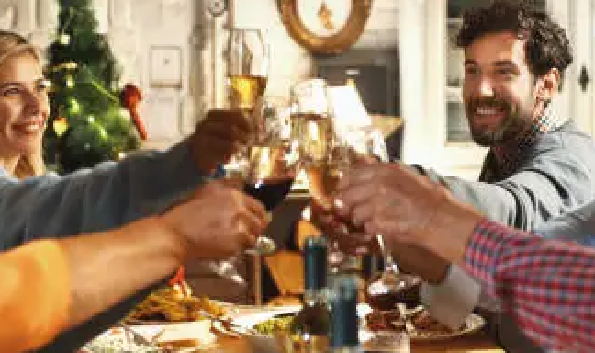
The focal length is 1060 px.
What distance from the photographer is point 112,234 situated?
1303 millimetres

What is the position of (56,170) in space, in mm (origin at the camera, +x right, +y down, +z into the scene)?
(-920, -23, 4171)

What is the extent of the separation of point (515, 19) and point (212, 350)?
1.54 m

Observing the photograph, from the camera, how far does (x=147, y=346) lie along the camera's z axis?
2.19 m

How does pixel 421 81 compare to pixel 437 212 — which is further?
pixel 421 81

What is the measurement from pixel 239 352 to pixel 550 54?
153cm

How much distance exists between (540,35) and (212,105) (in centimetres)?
213

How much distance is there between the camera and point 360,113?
4.20 metres

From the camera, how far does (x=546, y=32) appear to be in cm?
321

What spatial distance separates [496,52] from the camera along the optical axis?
322 cm

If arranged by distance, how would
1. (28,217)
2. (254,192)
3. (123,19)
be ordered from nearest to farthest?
(254,192) → (28,217) → (123,19)

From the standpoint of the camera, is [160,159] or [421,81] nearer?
[160,159]

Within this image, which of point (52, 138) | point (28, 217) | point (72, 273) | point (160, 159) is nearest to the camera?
point (72, 273)

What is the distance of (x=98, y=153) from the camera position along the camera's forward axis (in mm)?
4053

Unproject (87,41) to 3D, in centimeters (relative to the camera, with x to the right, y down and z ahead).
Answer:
(-80, -52, 419)

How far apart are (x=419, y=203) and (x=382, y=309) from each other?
45.9 inches

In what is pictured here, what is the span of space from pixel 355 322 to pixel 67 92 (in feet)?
10.7

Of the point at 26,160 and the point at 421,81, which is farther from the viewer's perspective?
the point at 421,81

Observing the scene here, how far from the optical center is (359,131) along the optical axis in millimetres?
1499

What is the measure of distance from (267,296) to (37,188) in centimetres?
229

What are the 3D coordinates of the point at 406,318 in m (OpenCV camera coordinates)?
(0.24, 0.31, 2.32)

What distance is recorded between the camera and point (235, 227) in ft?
4.44

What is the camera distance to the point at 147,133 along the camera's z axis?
497cm
